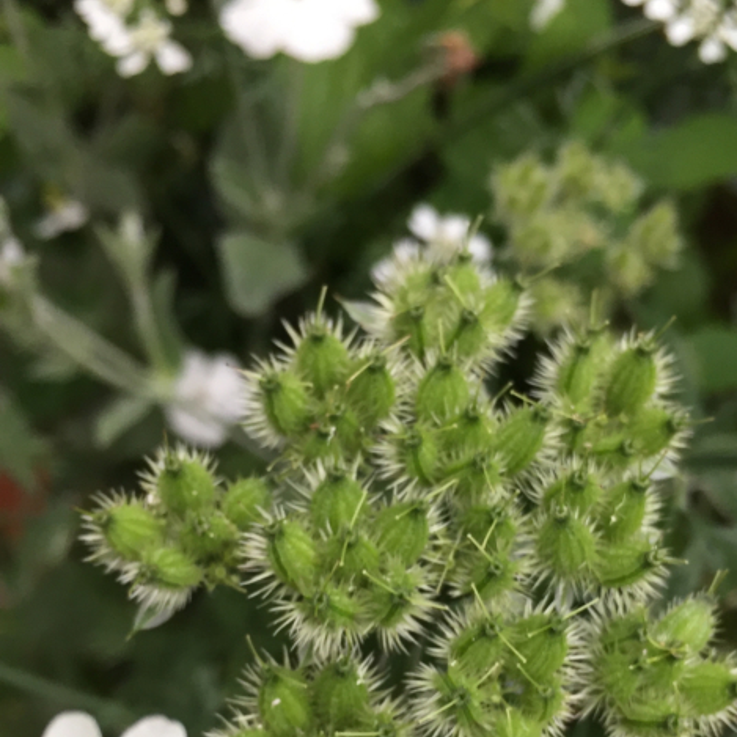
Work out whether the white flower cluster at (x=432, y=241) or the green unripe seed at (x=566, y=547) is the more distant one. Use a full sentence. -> Between the white flower cluster at (x=432, y=241) and the green unripe seed at (x=566, y=547), the object deeper in the scene is the white flower cluster.
